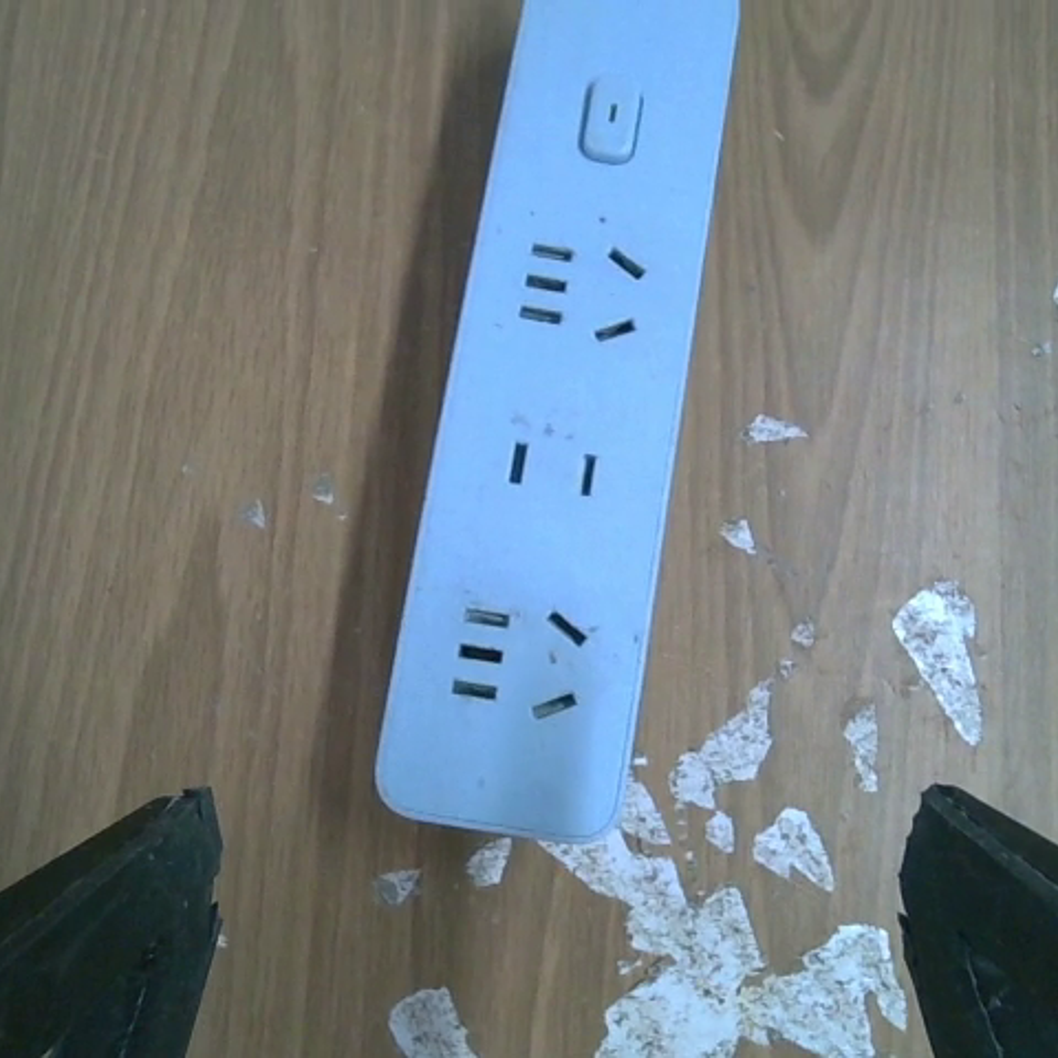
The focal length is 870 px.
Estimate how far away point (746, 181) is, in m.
0.20
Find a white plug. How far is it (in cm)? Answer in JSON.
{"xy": [534, 583], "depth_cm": 15.4}
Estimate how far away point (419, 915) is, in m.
0.17
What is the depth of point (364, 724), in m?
0.18
